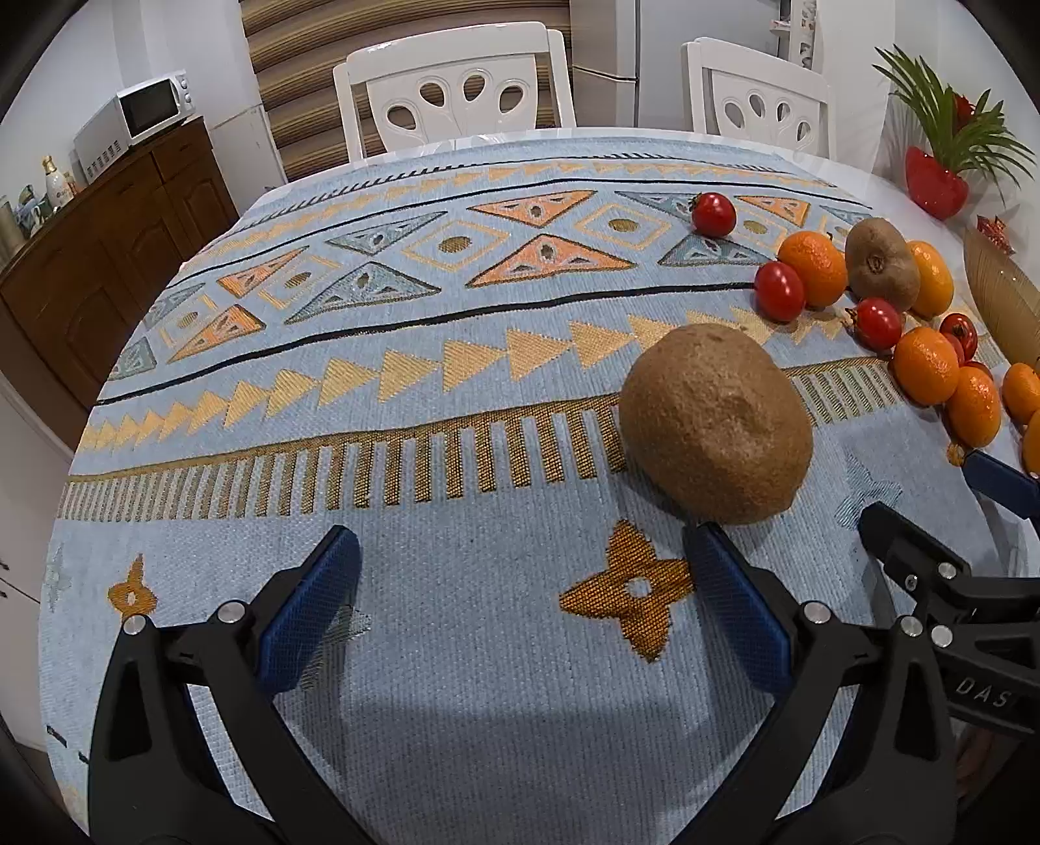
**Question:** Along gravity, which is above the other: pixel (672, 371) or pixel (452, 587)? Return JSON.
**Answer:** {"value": "pixel (672, 371)"}

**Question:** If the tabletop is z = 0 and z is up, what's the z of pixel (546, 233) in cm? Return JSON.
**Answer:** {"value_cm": 0.0}

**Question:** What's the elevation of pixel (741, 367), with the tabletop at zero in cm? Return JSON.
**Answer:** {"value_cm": 4.6}

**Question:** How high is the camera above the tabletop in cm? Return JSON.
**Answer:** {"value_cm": 11.4}

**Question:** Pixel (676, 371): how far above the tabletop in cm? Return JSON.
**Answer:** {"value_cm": 4.4}

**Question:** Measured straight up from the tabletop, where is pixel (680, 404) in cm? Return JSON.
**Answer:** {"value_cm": 4.1}

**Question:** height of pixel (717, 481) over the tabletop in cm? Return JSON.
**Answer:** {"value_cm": 3.1}

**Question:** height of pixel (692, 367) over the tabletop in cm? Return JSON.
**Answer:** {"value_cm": 4.5}

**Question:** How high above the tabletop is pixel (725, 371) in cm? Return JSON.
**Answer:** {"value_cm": 4.6}

